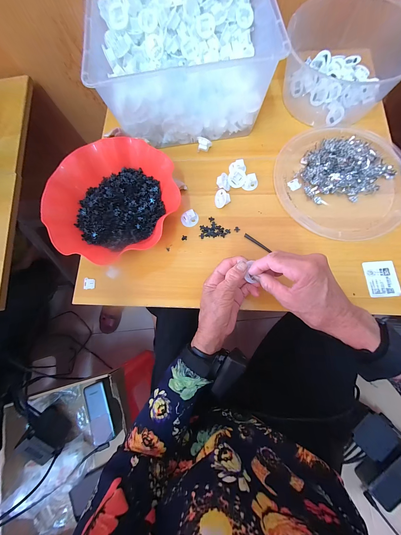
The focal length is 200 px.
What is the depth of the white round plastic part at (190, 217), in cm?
36.9
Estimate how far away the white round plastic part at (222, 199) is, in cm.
37.1
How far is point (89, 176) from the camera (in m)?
0.32
